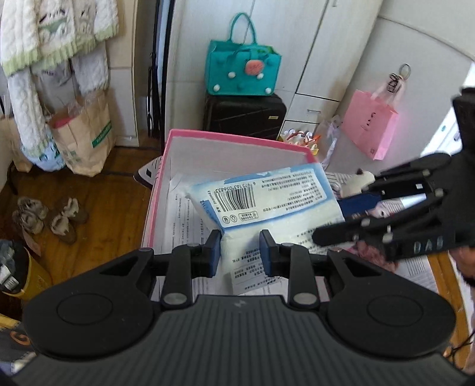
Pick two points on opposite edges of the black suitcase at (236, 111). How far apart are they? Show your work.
Physical size ~ 36.0 cm
Opposite edges: (204, 107), (284, 118)
Apparent size = sqrt((284 - 204)**2 + (118 - 107)**2) = 81 px
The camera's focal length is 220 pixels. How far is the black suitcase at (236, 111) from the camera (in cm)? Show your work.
Distance = focal length * physical size / apparent size = 220 * 36.0 / 81 = 97.8 cm
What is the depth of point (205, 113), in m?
0.936
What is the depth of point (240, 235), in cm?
15.7
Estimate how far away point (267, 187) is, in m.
0.180
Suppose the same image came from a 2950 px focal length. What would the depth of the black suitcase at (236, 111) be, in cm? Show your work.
Distance = focal length * physical size / apparent size = 2950 * 36.0 / 81 = 1311.1 cm
